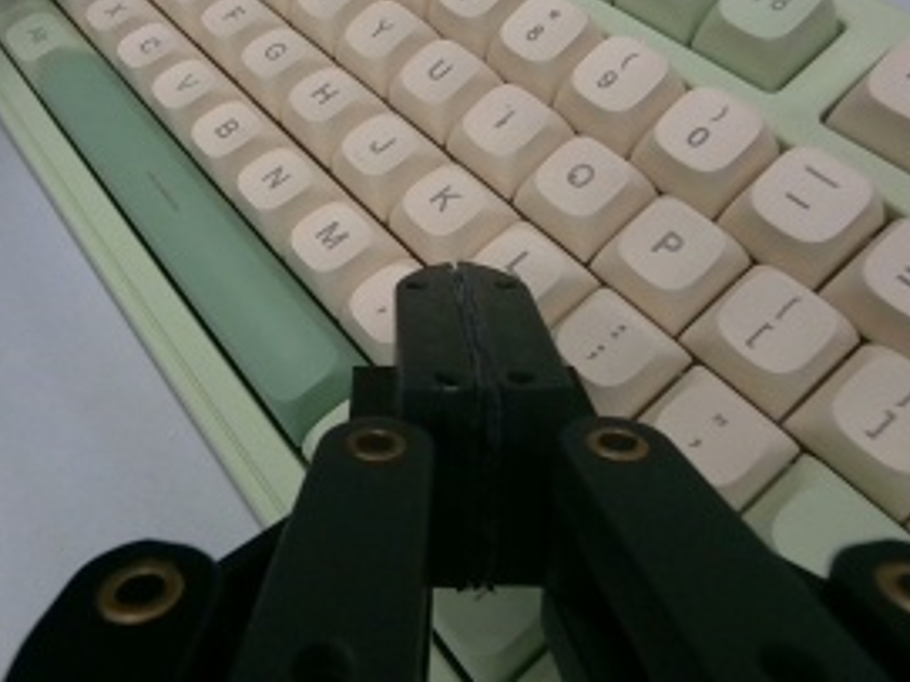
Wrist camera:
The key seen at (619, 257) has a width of 1.7cm.
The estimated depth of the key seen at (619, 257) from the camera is 11.6cm.
